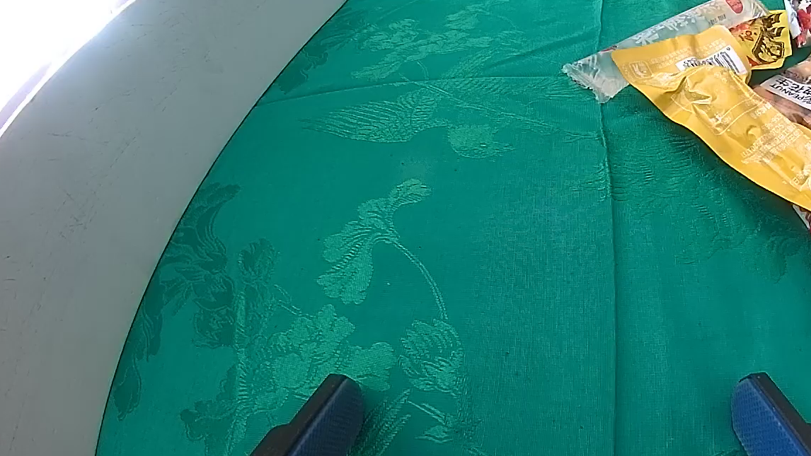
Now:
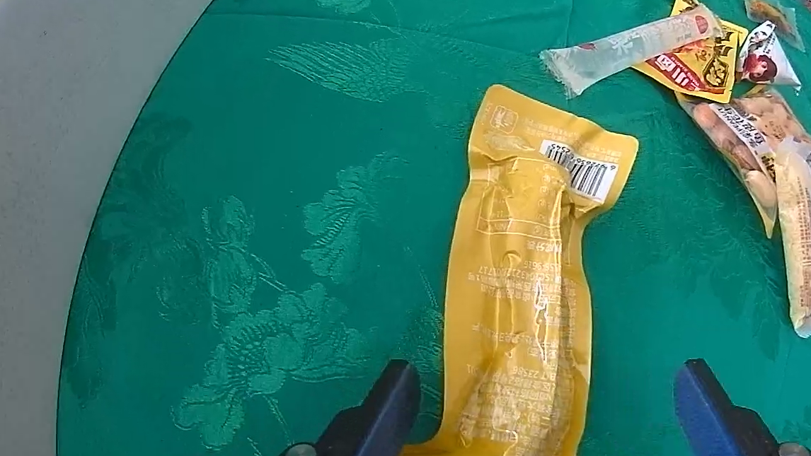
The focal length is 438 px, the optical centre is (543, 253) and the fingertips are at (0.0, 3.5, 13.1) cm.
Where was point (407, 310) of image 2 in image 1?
[415, 323]
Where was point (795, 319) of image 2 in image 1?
out of view
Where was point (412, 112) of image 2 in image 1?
[434, 144]
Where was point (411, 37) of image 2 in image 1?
[437, 85]
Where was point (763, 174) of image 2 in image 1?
out of view
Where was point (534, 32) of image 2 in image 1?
[562, 57]
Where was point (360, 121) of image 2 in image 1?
[384, 160]
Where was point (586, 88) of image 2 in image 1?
[619, 91]
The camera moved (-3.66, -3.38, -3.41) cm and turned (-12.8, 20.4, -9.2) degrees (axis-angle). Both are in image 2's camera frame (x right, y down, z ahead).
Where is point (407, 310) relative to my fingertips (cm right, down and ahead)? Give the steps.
In image 1: (415, 323)
Lens distortion: small
With the camera's turn undone = (415, 323) rotated by (12.8, -20.4, 9.2) degrees = (215, 188)
Disparity in x = 215 − 407 = -192 px
Pixels from centre = 215 − 543 = -328 px
Depth = (focal length × move right − pixels from centre × move ahead) / disparity = (438 × (-3.66) − (-328) × (-3.41)) / (-192) = (-1603.08 − 1118.48) / (-192) = -2721.56 / (-192) = 14.2 cm
Right of the camera ≈ -4.6 cm
Down from the camera ≈ 1.9 cm
From the fingertips = (right, down, depth) − fingertips = (-4.6, 1.9, 14.2) − (0.0, 3.5, 13.1) = (-4.6, -1.6, 1.1) cm
Between the fingers? no
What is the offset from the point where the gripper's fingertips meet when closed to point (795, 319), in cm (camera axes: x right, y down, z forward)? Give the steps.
In image 1: out of view, so can't triangulate
Estimated depth ≈ 20.3 cm
Right of the camera ≈ 13.4 cm
Down from the camera ≈ 3.5 cm
From the fingertips = (right, down, depth) − fingertips = (13.4, 3.5, 20.3) − (0.0, 3.5, 13.1) = (13.4, 0.0, 7.2) cm
Between the fingers? no
